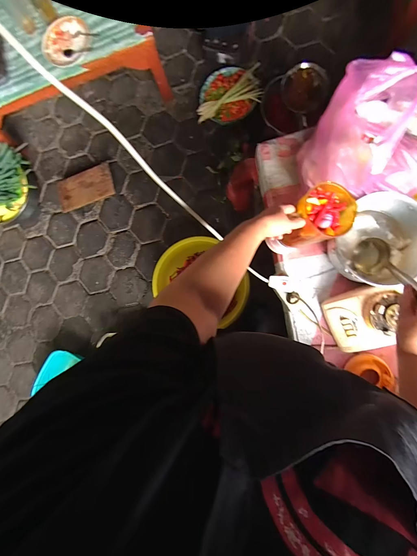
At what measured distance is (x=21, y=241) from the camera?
1.505 m

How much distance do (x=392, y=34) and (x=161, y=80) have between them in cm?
100.9

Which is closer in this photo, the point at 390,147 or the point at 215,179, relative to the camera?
the point at 390,147

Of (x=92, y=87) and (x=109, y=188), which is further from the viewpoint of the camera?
(x=92, y=87)

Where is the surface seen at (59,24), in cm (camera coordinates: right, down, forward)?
(-63.0, -107.3, 105.1)

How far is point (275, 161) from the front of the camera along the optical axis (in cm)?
74.0

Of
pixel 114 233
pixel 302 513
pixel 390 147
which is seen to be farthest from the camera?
pixel 114 233

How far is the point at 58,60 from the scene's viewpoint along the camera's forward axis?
106.4 cm

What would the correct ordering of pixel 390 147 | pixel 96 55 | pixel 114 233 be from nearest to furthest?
pixel 390 147, pixel 96 55, pixel 114 233

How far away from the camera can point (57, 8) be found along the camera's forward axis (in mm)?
1097

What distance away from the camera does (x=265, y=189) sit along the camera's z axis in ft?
2.500

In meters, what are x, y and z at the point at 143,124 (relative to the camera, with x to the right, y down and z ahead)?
(-0.366, -0.867, 1.401)

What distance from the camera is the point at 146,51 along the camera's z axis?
1088 millimetres

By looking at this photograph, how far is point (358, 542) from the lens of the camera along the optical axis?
12.5 cm

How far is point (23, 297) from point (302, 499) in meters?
1.745

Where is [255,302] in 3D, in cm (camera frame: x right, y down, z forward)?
(22.6, 12.1, 120.5)

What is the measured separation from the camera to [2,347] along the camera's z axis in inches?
56.56

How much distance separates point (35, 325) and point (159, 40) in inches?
68.58

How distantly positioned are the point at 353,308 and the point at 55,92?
1831 millimetres

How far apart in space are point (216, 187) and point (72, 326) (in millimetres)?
1101

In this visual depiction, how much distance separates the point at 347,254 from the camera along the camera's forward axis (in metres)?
0.692

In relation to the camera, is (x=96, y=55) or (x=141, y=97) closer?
(x=96, y=55)

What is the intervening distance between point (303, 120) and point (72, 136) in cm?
123.5
